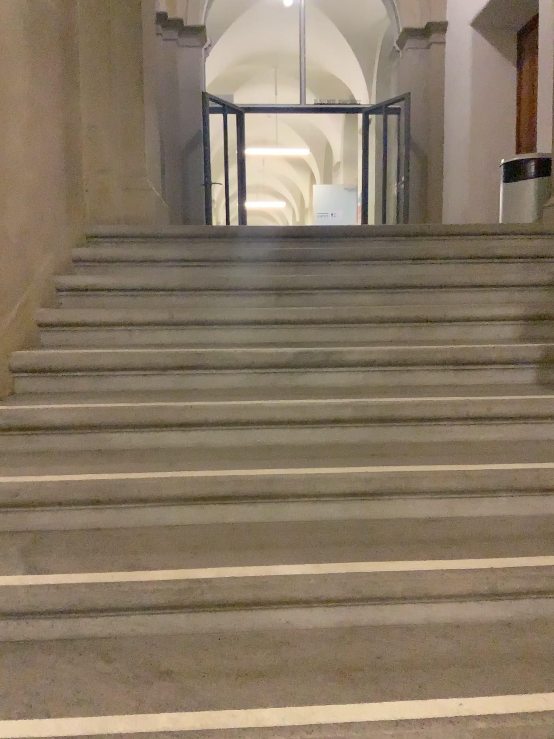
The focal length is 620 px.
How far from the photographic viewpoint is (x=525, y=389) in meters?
2.23

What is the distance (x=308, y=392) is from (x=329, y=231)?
58.1 inches

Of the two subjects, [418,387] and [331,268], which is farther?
[331,268]

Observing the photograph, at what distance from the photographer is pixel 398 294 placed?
115 inches

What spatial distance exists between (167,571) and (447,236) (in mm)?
2578

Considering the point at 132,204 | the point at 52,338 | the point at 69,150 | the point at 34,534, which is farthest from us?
the point at 132,204

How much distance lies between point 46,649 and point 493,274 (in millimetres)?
2540

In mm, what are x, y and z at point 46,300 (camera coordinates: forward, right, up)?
(2688, -1002, 267)

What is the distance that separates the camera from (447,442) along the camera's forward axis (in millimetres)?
2018

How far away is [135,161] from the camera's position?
3.79m

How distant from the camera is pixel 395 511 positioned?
179 cm

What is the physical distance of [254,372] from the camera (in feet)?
7.76

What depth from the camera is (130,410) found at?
2141mm

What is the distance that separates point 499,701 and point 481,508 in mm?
621

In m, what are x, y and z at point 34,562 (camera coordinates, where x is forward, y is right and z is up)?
(1.58, -0.62, -0.52)

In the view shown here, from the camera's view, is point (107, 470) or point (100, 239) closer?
point (107, 470)

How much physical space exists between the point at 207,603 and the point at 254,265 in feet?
6.42

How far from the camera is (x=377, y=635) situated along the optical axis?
1474 mm

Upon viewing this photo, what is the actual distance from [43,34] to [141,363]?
5.21 feet

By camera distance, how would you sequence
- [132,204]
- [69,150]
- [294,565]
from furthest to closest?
[132,204]
[69,150]
[294,565]

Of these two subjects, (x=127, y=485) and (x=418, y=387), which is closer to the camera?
(x=127, y=485)

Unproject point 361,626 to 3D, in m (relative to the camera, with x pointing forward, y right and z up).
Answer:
(1.50, 0.21, -0.65)

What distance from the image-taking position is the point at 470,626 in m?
1.50
